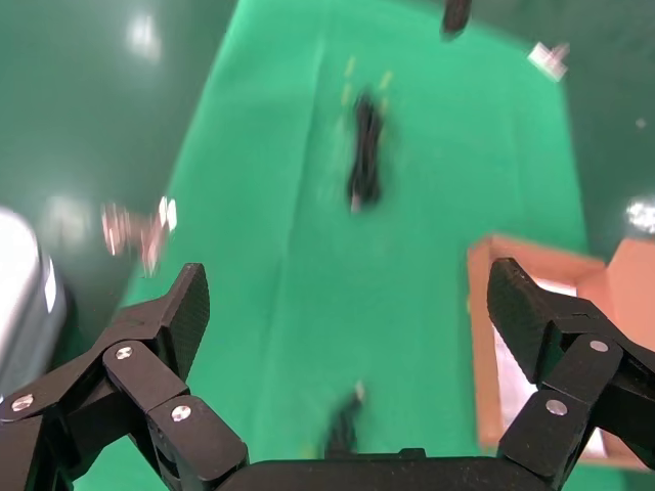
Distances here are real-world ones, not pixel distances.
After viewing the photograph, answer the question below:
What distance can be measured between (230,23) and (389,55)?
0.764ft

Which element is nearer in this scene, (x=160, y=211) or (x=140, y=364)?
(x=140, y=364)

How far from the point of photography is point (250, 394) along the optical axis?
428 mm

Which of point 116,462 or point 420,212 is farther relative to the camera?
point 420,212

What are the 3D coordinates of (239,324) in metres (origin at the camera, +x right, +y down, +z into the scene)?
(-0.089, 0.081, 0.450)

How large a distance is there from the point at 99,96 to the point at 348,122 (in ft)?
0.99

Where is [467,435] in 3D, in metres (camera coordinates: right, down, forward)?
(0.151, 0.205, 0.480)

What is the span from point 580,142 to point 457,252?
34.9cm

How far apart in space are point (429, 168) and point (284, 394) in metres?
0.35

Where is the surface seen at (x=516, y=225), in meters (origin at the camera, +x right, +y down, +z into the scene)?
(0.260, -0.027, 0.619)

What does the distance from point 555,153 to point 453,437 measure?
47.1cm

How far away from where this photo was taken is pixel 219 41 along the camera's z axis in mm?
580

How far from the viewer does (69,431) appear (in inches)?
3.47

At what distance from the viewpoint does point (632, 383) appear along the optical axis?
97mm

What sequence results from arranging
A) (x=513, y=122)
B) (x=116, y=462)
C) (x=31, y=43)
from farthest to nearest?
1. (x=513, y=122)
2. (x=31, y=43)
3. (x=116, y=462)

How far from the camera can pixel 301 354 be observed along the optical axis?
18.04 inches

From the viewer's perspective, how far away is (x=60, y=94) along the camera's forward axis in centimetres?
48.7

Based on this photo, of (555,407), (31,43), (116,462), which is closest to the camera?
(555,407)

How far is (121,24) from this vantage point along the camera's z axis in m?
0.55

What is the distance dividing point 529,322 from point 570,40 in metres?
0.92

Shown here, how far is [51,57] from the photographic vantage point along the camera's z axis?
0.50m

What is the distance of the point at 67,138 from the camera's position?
1.542 ft

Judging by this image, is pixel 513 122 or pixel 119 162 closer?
pixel 119 162
